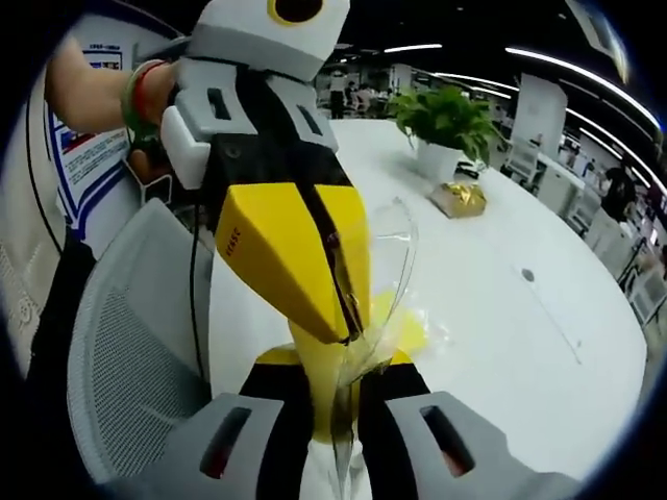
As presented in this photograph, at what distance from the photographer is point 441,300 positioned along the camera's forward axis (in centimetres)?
31.1

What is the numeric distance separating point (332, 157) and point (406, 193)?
0.55m

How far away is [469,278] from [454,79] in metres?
5.86

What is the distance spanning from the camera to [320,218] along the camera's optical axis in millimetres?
67

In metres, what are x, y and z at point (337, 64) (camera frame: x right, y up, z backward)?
(0.054, 4.641, -4.165)

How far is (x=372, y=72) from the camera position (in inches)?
165.04

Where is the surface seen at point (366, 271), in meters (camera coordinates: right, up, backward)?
(0.010, -0.008, -0.067)

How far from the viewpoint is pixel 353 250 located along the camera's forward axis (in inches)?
2.60

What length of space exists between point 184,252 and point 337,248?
1.164ft

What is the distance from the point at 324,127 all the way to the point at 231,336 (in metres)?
0.28

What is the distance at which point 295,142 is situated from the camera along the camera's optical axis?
73 millimetres

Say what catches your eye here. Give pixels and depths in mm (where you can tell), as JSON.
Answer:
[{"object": "mesh chair", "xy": [125, 344]}, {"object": "potted plant", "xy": [448, 130], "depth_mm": 505}]

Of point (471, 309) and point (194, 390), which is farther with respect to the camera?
point (471, 309)

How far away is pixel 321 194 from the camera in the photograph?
68 mm

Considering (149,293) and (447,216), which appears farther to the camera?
(447,216)

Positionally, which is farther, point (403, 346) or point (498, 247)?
point (498, 247)

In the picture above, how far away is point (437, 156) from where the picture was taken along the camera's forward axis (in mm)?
580

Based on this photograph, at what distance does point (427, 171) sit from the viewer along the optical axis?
64.4 centimetres
